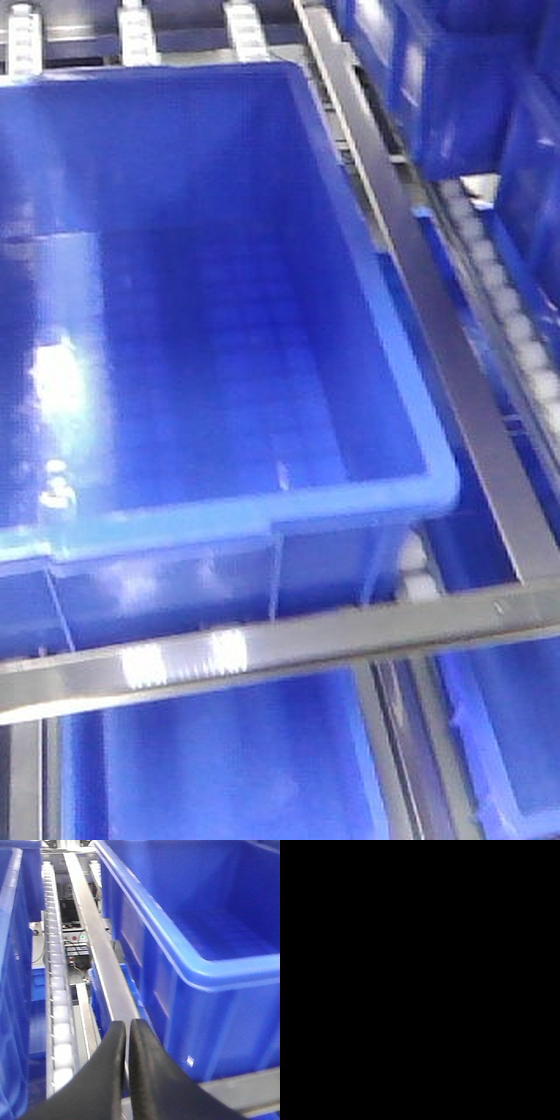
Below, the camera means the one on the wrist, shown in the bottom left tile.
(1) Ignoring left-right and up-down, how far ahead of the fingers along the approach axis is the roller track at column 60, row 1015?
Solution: About 26.6 centimetres
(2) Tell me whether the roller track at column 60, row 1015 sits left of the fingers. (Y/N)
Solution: Y
